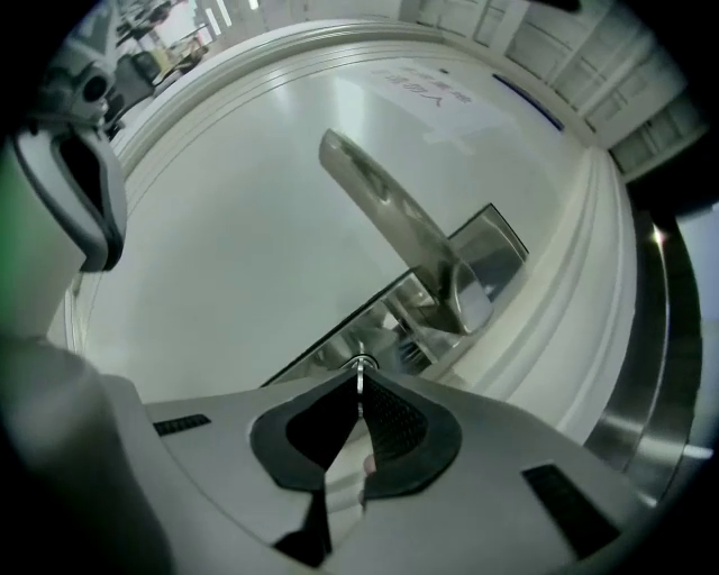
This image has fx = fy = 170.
the brushed metal lever handle located at (393, 215) camera depth (centimetres) ... 7
distance from camera to the polished steel lock plate located at (327, 343) (centimetres) ... 12
lens-to-white panelled door located at (226, 226) distance (centimetres) ... 14
viewer distance to the spot at pixel (328, 255) (centimetres) ... 14
d(the white panelled door located at (226, 226), the brushed metal lever handle located at (393, 215)) (centimetres) ... 17
the spot at pixel (487, 218) distance from viewpoint (centimetres) ... 14
